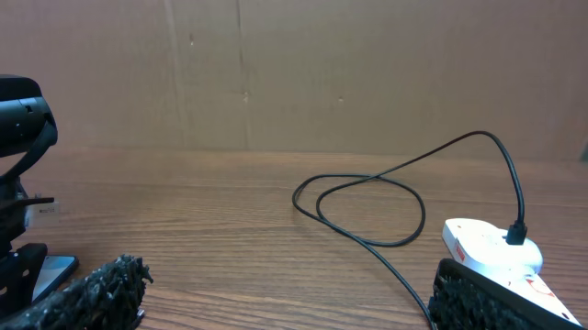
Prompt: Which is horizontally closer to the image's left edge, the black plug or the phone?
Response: the phone

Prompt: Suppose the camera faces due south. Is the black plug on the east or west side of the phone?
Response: west

